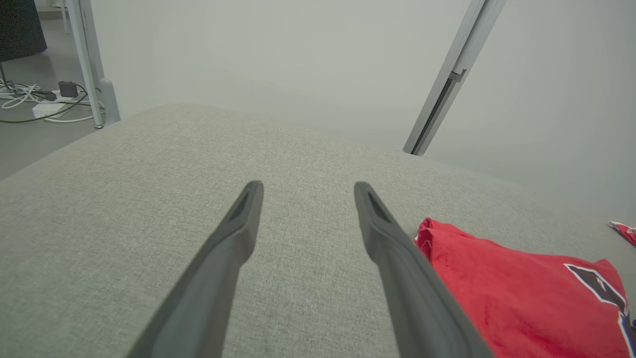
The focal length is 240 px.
the surface at (x=425, y=30) z distance from camera:
58 cm
far object the surface at (x=519, y=166) vs the jersey at (x=507, y=298):
the surface at (x=519, y=166)
spatial distance the jersey at (x=507, y=298) to the surface at (x=303, y=125):
65 cm
the surface at (x=499, y=289) distance from lens:
18 cm
the surface at (x=303, y=125) or the surface at (x=146, y=316) farther away:
the surface at (x=303, y=125)
